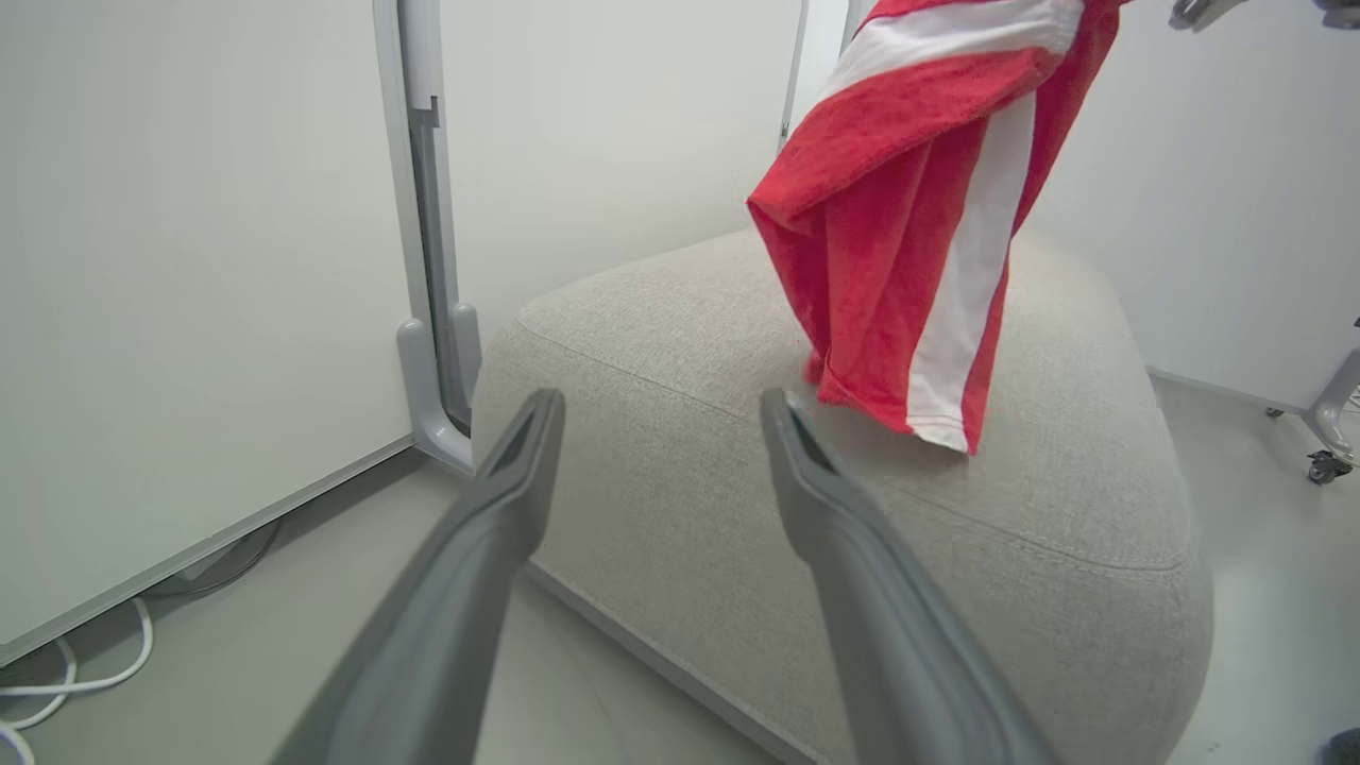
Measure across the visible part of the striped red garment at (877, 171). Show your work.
Real span: about 12.9 cm
Edges: (788, 142), (1022, 220)
Span in the image = sqrt((1022 - 788)^2 + (220 - 142)^2) = 247 px
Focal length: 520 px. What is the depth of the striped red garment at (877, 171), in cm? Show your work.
Depth = focal length * real span / span in the image = 520 * 12.9 / 247 = 27.2 cm
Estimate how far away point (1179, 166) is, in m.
1.006
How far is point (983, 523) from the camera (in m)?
0.273
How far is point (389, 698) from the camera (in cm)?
5.3
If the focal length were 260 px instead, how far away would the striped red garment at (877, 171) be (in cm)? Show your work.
Depth = focal length * real span / span in the image = 260 * 12.9 / 247 = 13.6 cm
